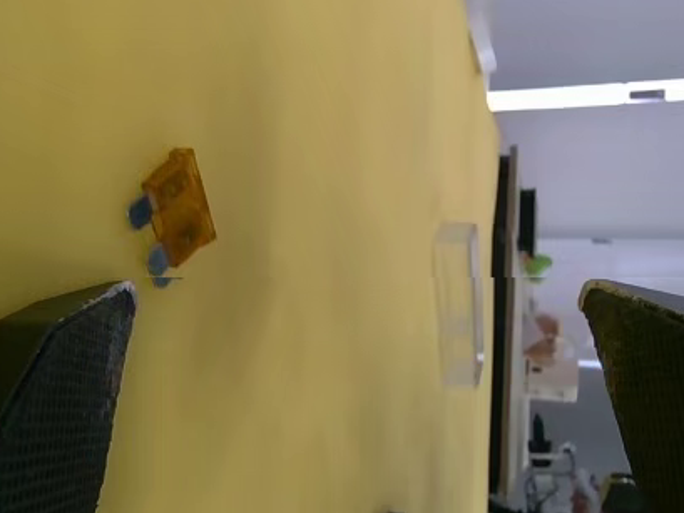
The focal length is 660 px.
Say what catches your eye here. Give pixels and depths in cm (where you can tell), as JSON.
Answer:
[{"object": "clear cover", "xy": [459, 301]}, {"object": "fuse", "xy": [174, 213], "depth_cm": 11.6}]

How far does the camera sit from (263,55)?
0.158 m

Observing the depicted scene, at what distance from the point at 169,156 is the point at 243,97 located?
0.036m

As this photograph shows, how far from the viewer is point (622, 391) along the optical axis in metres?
0.091

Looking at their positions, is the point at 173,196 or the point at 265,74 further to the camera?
the point at 265,74

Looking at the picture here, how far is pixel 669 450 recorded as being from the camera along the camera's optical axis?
0.256 ft

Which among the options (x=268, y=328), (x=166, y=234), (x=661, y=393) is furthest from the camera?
(x=268, y=328)

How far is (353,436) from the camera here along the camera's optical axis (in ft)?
0.776

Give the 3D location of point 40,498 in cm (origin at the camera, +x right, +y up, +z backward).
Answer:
(-3.1, -2.5, -6.6)

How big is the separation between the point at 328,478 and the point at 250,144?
0.113 meters

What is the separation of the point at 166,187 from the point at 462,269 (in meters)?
0.290

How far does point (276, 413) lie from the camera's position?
16.3 centimetres

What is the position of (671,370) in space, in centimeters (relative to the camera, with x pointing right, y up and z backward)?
(3.8, -1.3, -7.8)

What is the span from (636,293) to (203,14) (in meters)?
0.095

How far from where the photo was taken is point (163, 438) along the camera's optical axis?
11.2 centimetres

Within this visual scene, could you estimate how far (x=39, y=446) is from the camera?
0.065 metres

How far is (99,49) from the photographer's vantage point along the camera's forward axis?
10.1 cm

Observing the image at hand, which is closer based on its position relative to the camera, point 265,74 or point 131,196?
point 131,196
